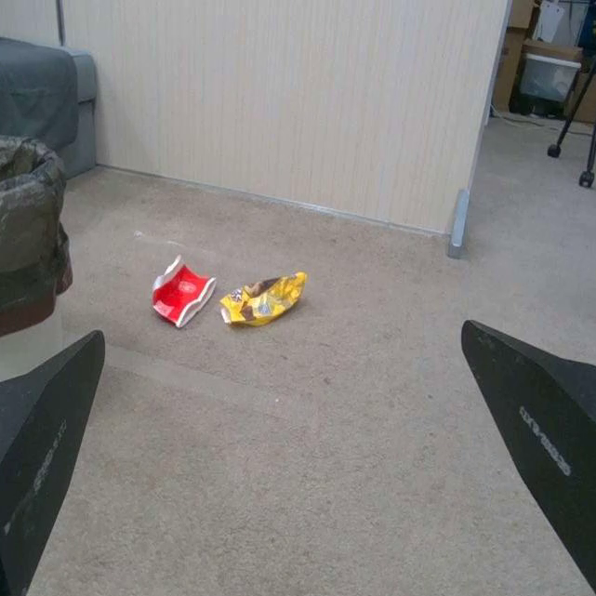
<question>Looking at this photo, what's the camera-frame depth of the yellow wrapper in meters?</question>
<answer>0.930</answer>
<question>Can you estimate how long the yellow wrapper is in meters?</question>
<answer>0.182</answer>
